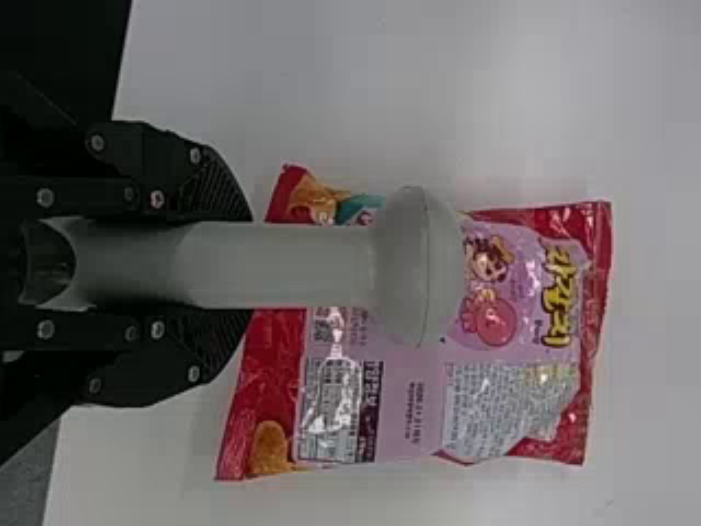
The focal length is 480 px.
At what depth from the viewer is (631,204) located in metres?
0.390

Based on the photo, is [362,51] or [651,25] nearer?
[362,51]

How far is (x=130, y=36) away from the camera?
0.281 m

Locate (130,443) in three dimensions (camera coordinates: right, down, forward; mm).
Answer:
(-115, 95, 263)

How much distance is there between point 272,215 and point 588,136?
0.278 m

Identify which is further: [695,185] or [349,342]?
[695,185]

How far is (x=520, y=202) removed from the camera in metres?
0.354

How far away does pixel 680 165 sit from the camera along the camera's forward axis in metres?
0.413

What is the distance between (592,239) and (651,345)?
15.8 centimetres

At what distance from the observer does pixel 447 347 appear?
0.250 m

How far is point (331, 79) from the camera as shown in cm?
31.5

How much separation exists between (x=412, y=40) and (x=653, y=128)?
0.245 m

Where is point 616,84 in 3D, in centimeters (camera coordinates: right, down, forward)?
(23.5, -15.8, 39.5)

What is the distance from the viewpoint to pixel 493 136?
1.152ft

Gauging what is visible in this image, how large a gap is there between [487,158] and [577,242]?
9.3cm

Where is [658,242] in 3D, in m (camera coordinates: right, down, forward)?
(0.275, -0.019, 0.397)

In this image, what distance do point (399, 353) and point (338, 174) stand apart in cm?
12.7

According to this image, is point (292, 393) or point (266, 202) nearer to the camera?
point (292, 393)

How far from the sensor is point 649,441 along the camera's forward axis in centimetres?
37.6

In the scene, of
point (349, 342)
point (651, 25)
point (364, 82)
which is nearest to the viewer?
point (349, 342)

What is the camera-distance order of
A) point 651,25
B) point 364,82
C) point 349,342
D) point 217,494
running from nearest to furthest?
point 349,342 → point 217,494 → point 364,82 → point 651,25

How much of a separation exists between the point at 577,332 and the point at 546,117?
18.2 cm

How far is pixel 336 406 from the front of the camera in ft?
0.807
